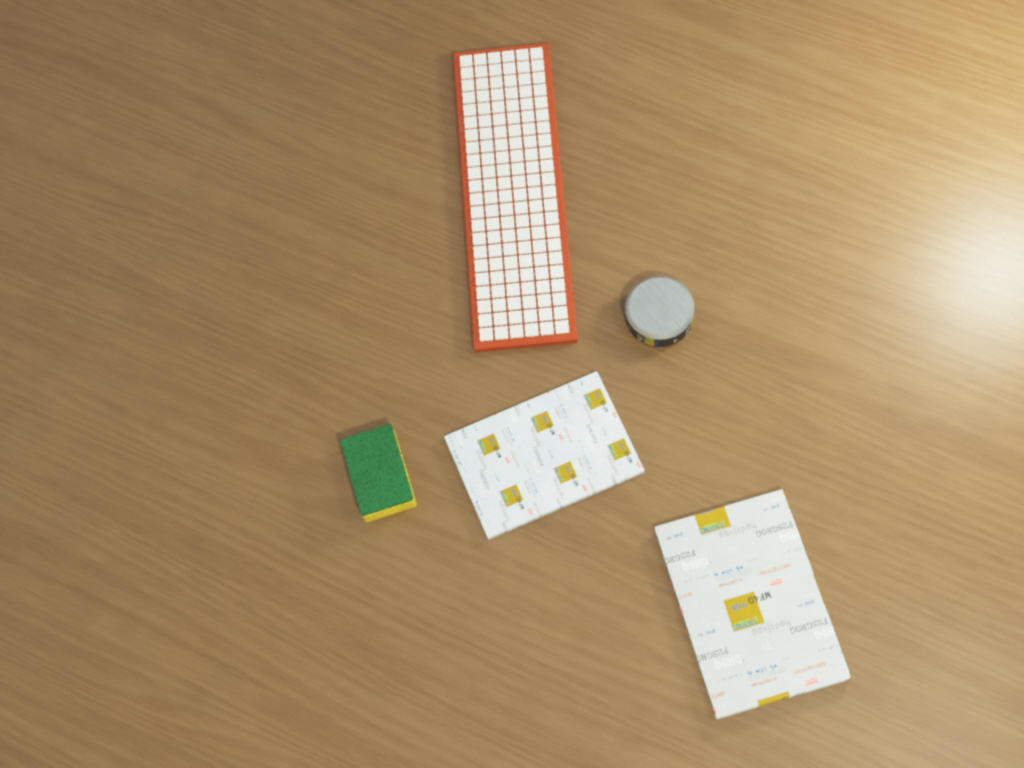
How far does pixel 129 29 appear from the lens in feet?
6.924

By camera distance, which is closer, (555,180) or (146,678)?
(146,678)

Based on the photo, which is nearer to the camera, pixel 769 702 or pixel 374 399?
pixel 769 702

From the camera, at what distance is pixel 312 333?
1.926m

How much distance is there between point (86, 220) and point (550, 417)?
2.242 ft

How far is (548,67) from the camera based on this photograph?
2020 mm

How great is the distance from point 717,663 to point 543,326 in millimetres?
465

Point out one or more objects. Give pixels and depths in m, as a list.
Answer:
- book [543,455]: 1.836 m
- can [659,311]: 1.862 m

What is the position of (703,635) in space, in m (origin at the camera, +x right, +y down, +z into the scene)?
(0.220, 0.289, 1.739)

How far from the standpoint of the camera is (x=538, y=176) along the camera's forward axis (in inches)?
77.19

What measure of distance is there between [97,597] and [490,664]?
0.485 meters

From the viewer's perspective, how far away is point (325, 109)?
2041mm

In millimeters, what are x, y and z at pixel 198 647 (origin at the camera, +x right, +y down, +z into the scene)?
(-372, 313, 1795)

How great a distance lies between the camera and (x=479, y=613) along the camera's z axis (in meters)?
1.783

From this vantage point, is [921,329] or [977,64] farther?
[977,64]

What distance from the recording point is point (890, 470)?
180.5 cm

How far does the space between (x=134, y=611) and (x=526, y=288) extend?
24.46 inches

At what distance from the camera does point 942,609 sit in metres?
1.743
